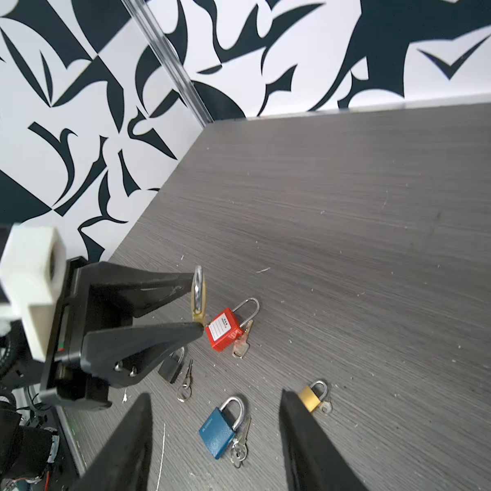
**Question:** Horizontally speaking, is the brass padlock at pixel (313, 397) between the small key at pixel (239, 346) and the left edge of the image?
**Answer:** no

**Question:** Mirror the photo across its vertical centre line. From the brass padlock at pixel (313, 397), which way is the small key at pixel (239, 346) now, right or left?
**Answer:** right

